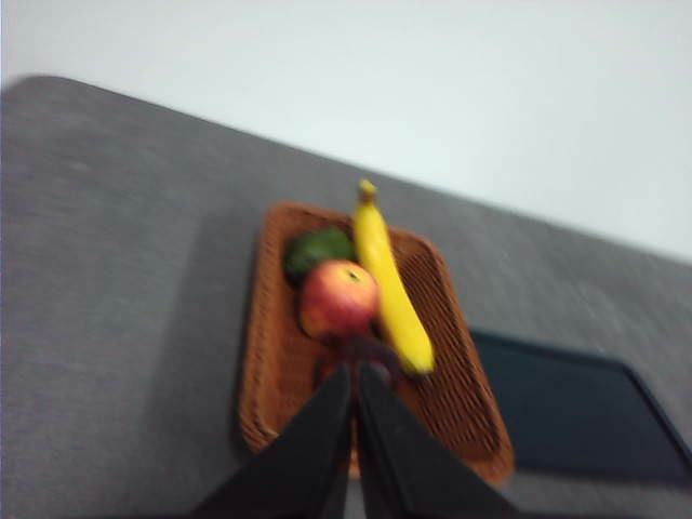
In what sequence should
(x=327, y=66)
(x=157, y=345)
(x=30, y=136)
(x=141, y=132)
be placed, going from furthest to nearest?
(x=327, y=66)
(x=141, y=132)
(x=30, y=136)
(x=157, y=345)

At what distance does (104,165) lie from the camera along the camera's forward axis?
0.545 m

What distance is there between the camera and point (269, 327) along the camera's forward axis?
36.4cm

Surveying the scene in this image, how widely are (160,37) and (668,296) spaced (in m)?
0.879

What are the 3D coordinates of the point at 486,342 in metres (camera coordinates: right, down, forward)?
(0.145, 0.090, 0.541)

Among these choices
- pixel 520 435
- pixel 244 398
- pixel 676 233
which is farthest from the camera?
pixel 676 233

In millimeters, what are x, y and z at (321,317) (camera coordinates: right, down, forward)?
(-27, 48, 408)

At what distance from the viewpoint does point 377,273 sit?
0.473 metres

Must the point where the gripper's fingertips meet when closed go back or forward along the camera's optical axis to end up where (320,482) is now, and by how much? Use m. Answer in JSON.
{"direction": "back", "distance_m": 0.044}

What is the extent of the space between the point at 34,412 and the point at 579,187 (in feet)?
2.784

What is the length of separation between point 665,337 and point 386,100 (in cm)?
53.3

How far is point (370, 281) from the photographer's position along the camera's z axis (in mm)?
423

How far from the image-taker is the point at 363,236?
1.592ft

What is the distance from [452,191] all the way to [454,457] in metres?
0.798

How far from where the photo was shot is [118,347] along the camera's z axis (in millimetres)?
374

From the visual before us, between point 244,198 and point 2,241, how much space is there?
0.832ft

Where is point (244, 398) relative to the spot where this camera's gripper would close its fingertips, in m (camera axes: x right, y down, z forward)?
(-0.070, 0.057, 0.186)

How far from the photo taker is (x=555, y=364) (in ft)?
1.818

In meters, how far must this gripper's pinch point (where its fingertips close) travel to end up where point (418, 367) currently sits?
0.302

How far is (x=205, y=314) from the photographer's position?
0.432m

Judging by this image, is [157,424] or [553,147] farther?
[553,147]

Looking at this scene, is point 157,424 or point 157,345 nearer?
point 157,424

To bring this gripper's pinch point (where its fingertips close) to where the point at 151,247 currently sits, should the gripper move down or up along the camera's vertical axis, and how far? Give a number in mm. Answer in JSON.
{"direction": "up", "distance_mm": 42}

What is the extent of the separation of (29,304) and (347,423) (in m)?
0.367

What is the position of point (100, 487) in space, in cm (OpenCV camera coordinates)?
(-15.3, 13.6, 29.6)

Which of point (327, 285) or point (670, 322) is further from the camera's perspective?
point (670, 322)

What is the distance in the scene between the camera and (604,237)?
3.108 feet
